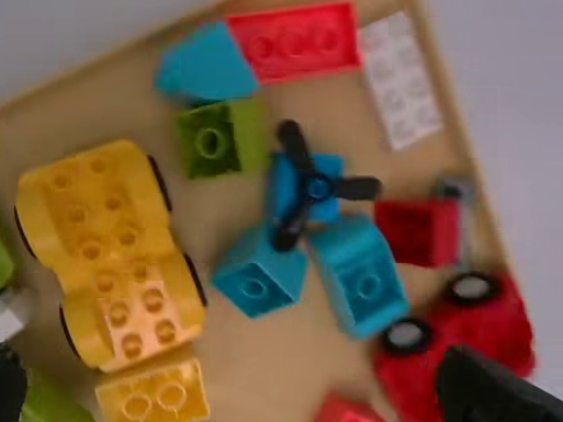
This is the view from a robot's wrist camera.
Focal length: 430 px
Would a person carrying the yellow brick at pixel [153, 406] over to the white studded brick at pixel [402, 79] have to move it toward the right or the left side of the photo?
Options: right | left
right
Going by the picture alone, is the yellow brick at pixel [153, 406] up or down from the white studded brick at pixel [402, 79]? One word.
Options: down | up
down
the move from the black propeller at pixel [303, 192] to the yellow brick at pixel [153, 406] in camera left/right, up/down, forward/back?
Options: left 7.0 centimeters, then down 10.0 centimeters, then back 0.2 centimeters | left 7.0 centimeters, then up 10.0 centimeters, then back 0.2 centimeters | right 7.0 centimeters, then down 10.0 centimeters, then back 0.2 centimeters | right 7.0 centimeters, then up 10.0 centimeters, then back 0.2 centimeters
left 7.0 centimeters, then down 10.0 centimeters, then back 0.2 centimeters
